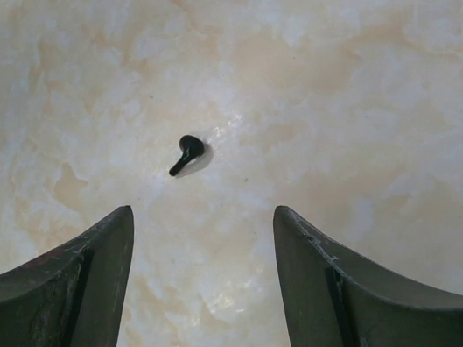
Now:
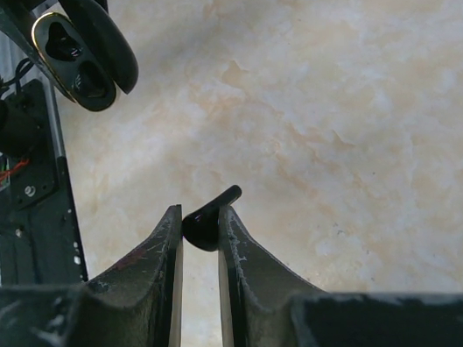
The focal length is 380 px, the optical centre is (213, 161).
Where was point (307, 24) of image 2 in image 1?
[161, 106]
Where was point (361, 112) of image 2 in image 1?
[238, 267]
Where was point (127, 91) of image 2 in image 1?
moved
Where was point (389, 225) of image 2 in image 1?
out of view
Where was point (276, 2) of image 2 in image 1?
[119, 64]
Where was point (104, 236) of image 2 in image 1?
out of view
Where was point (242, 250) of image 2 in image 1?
on the gripper
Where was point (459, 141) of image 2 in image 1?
hidden
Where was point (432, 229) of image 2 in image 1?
out of view
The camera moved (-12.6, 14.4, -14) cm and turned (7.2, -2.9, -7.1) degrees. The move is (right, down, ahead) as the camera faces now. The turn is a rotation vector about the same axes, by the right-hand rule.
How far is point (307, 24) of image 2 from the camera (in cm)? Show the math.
Match in image 1: (161, 106)
Lens distortion: small
With the camera's turn undone = (161, 106) rotated by (-7.2, 2.9, 7.1) degrees = (185, 149)
Disparity in y = 149 − 24 = 125 px
Pixels from centre = 149 − 161 = -12 px
Depth = (focal length × move down − pixels from centre × move ahead) ÷ disparity = (380 × 14.4 − (-12) × (-14)) ÷ 125 = (5472 − 168) ÷ 125 = 5304 ÷ 125 = 42.4 cm
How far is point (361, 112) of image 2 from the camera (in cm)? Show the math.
Match in image 1: (238, 267)
Lens distortion: small
With the camera's turn undone = (238, 267) rotated by (-7.2, 2.9, 7.1) degrees = (242, 325)
Disparity in y = 325 − 112 = 213 px
Pixels from centre = 325 − 161 = 164 px
Depth = (focal length × move down − pixels from centre × move ahead) ÷ disparity = (380 × 14.4 − 164 × (-14)) ÷ 213 = (5472 − (-2296)) ÷ 213 = 7768 ÷ 213 = 36.5 cm
